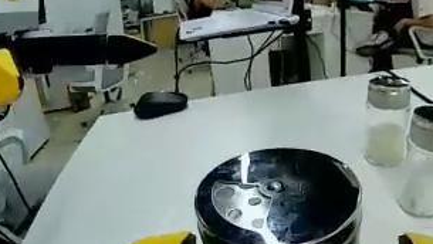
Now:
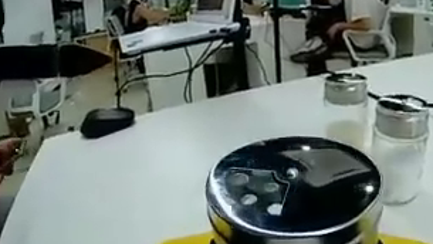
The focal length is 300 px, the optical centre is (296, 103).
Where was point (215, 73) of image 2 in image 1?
[280, 59]
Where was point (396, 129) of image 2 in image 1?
[430, 142]
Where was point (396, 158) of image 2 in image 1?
[427, 170]
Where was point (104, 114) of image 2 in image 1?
[157, 97]
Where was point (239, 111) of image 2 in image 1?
[291, 103]
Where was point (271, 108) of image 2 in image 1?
[323, 103]
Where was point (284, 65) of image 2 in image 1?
[349, 58]
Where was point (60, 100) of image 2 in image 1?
[123, 77]
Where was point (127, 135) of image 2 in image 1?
[177, 119]
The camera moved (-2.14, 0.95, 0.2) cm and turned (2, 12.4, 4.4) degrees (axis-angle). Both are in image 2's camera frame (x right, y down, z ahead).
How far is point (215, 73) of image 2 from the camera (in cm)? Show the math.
Same point in image 1: (280, 59)
Lens distortion: small
With the camera's turn undone = (280, 59) rotated by (-2, -12.4, -4.4) degrees = (210, 72)
Shift in x = 210 - 215 = -5 px, too small to triangulate
Depth by eye: about 203.3 cm
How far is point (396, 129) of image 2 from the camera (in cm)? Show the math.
Same point in image 1: (430, 142)
Lens distortion: too large to triangulate
Depth by eye: about 21.7 cm
